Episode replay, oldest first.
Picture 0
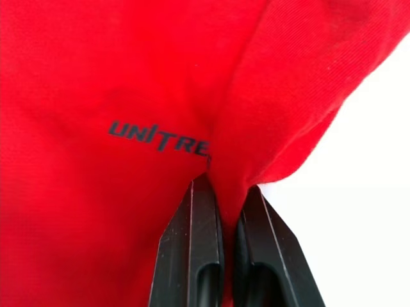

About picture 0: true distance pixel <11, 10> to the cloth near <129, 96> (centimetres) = 6.2
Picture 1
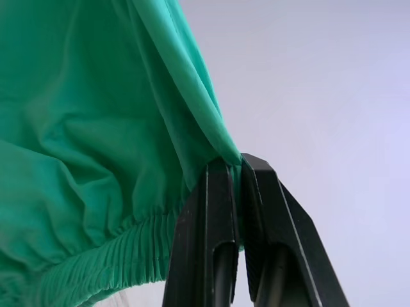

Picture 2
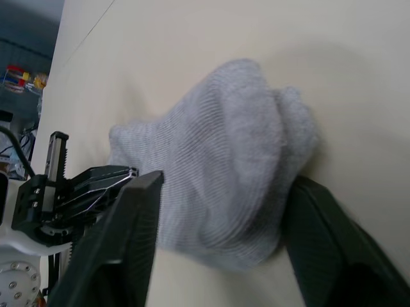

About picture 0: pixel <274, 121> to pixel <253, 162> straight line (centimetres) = 1.1
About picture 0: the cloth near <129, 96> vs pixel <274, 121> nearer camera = pixel <274, 121>
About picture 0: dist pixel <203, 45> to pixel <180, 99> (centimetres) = 2.2
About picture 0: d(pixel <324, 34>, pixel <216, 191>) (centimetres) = 5.3
